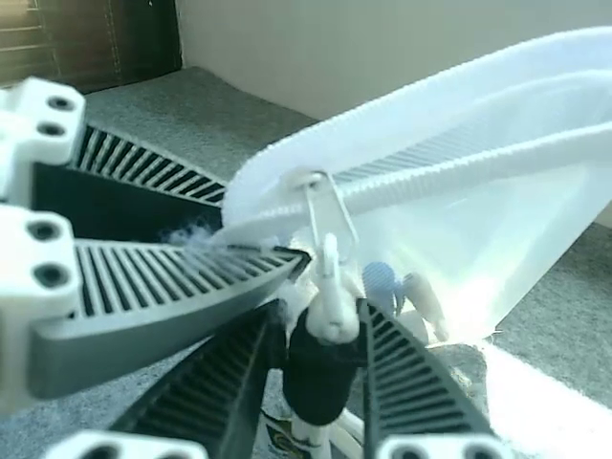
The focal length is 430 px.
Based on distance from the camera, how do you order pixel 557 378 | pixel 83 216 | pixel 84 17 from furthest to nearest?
pixel 84 17, pixel 557 378, pixel 83 216

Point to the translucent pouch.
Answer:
(477, 181)

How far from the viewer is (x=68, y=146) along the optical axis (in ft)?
0.369

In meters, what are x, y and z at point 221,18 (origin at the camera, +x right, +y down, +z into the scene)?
(-0.142, -0.314, 0.643)

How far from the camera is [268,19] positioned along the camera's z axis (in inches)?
23.07

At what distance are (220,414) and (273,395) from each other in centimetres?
17.9

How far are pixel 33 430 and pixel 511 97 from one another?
276 millimetres

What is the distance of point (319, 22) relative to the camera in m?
0.536

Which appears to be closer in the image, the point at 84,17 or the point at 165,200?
the point at 165,200

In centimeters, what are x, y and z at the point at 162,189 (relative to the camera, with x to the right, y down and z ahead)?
(-4.6, -1.2, 12.9)

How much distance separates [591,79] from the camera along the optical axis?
4.54 inches

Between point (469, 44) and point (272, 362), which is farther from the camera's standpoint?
point (469, 44)

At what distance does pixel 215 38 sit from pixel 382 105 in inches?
25.30

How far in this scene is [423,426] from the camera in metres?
0.082

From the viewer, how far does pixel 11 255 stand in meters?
0.081

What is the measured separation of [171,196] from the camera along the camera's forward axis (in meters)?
0.130

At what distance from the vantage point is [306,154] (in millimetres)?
113

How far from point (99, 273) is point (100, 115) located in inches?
21.77
